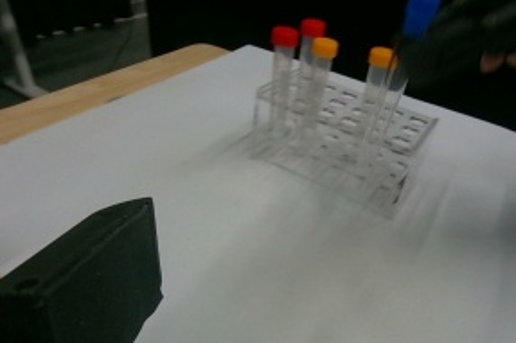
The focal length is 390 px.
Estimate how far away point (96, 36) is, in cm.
213.7
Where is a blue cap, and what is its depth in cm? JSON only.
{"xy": [425, 2], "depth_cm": 20.4}
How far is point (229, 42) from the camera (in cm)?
138.5
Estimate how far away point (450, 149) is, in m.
0.47
